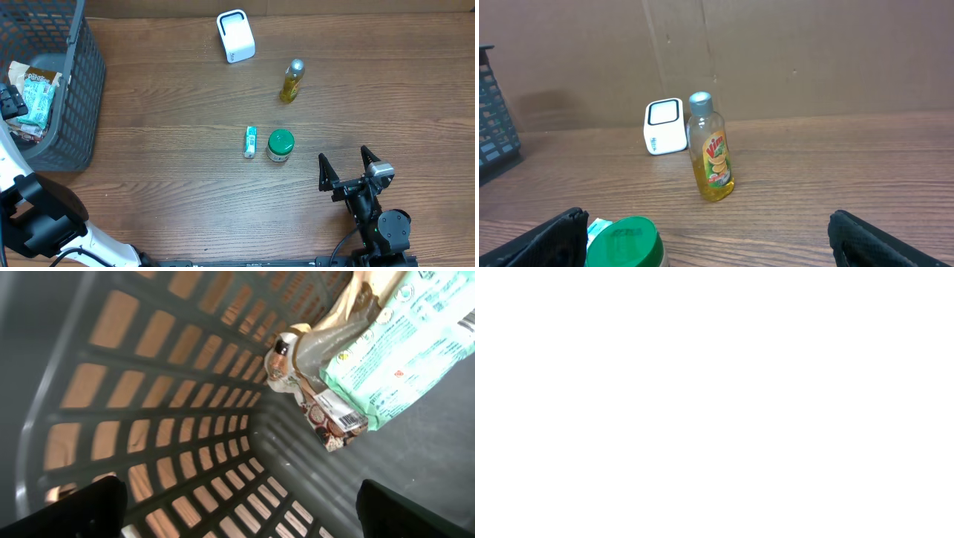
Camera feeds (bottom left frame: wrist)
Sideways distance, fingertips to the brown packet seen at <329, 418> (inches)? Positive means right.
+3.6
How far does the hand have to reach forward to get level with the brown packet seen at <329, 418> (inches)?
5.4
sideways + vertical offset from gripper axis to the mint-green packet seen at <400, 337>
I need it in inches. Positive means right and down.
[+4.8, -1.5]
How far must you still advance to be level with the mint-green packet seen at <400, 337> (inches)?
4.5
